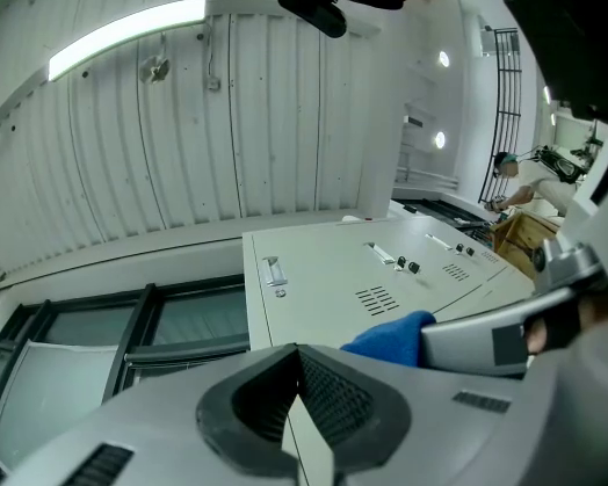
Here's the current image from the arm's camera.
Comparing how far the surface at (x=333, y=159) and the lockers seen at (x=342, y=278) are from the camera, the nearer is the lockers seen at (x=342, y=278).
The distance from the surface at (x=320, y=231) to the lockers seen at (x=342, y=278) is 0.8ft.
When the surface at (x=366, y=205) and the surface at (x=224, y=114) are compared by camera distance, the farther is the surface at (x=366, y=205).
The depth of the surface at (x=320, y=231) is 1.9ft.
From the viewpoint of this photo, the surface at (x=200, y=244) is 4.3ft away.
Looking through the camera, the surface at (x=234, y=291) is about 4.8ft away.
